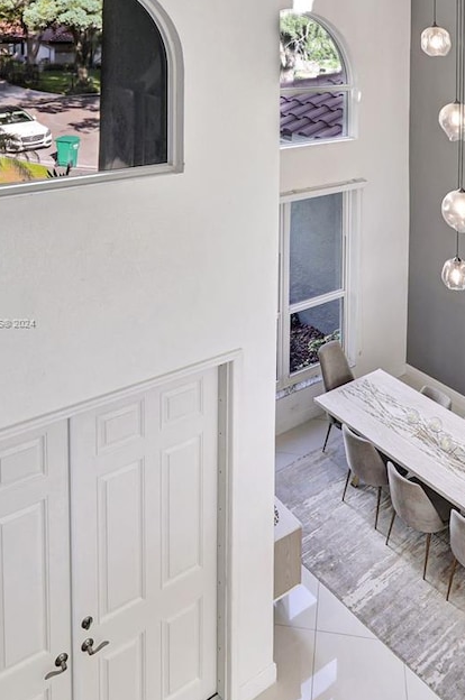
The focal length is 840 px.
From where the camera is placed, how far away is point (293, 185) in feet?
23.9

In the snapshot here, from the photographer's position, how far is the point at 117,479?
13.1ft

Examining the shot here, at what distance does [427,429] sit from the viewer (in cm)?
651

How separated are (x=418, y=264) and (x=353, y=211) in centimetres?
95

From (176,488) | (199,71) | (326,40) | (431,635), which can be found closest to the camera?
(199,71)

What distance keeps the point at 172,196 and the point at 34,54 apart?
0.81 meters

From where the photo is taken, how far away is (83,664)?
410 cm

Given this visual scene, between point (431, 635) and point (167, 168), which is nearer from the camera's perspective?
point (167, 168)

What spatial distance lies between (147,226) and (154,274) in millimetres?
218

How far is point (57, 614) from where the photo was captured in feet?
12.9

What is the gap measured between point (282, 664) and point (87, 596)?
170 cm

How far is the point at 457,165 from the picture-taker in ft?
24.6

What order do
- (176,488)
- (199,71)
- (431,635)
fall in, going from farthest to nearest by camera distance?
(431,635)
(176,488)
(199,71)

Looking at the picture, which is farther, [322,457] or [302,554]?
[322,457]

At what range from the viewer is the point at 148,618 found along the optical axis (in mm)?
4312

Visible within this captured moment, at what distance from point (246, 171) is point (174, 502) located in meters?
1.68

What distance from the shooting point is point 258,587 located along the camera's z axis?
4659 mm

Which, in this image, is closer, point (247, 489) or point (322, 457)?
point (247, 489)

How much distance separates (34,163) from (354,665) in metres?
3.64

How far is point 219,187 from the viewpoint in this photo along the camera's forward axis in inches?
150

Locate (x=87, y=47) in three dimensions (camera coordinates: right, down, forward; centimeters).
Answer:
(-59, -122, 335)

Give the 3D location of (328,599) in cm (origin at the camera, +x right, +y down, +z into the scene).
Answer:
(66, 171, 579)

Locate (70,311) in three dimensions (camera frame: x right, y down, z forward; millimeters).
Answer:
(-665, -160, 3449)
